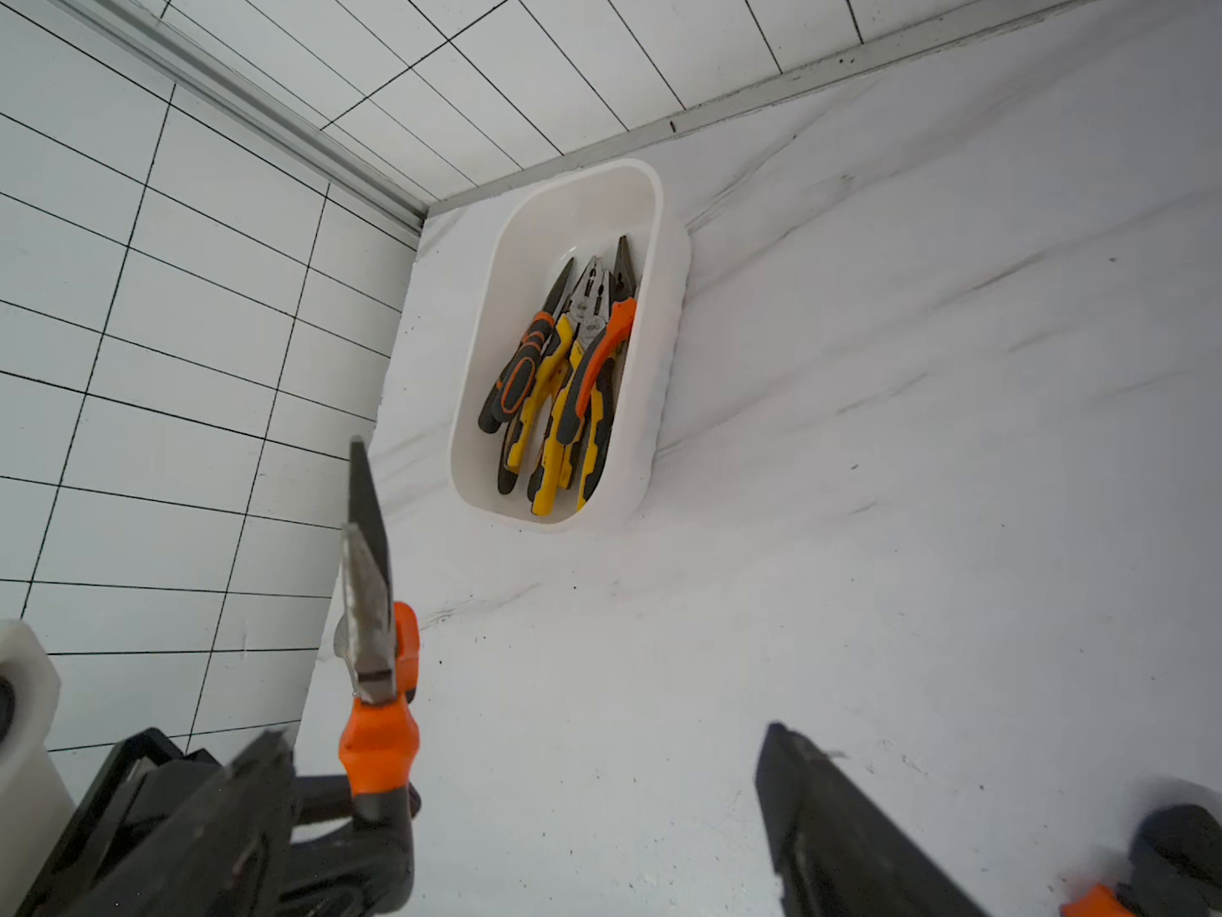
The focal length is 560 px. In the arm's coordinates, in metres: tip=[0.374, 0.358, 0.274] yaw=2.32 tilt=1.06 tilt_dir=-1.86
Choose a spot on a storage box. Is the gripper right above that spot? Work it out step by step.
Storage box: pixel (662, 227)
Going straight down, the gripper lands at: (890, 720)
Offset right in the image ≈ -0.056 m
Offset up in the image ≈ 0.265 m
Image right, in the arm's axes = (cos(yaw), sin(yaw)) = (cos(2.32), sin(2.32)) = (-0.681, 0.732)
Image up, in the arm's axes = (-sin(yaw), cos(yaw)) = (-0.732, -0.681)
Move = offset right × image right + offset up × image up = -0.056 × (-0.681, 0.732) + 0.265 × (-0.732, -0.681) = (-0.156, -0.221) m
Target = tip + move = (0.374, 0.358) + (-0.156, -0.221) = (0.218, 0.137) m
Distance to move = √((-0.156)² + (-0.221)²) = 0.271 m
Lined up (within 0.02 m)? 0.271 ≥ 0.02, so no
